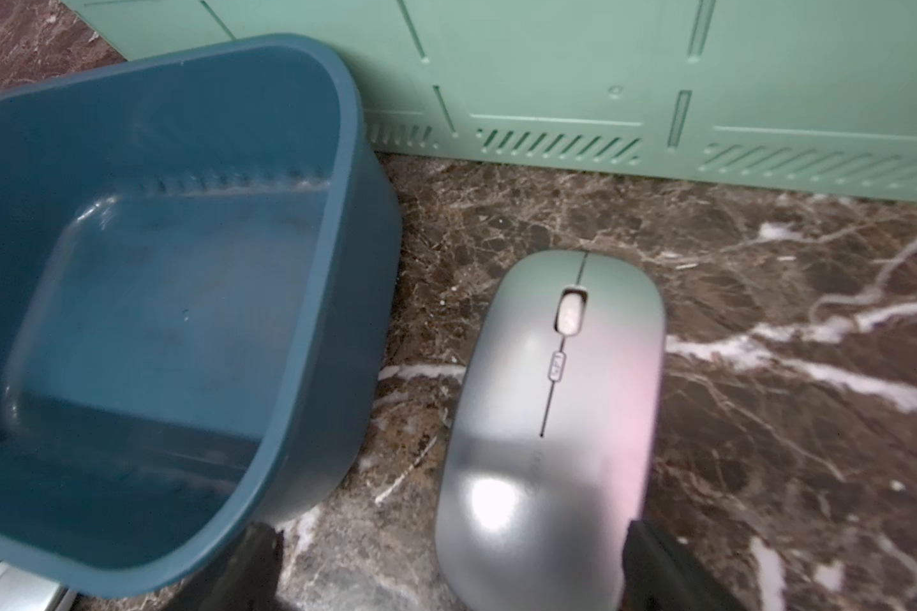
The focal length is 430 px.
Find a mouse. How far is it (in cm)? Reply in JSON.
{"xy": [545, 478], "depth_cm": 12.0}
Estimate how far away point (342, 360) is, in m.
0.130
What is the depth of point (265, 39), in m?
0.151
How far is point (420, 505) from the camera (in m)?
0.152
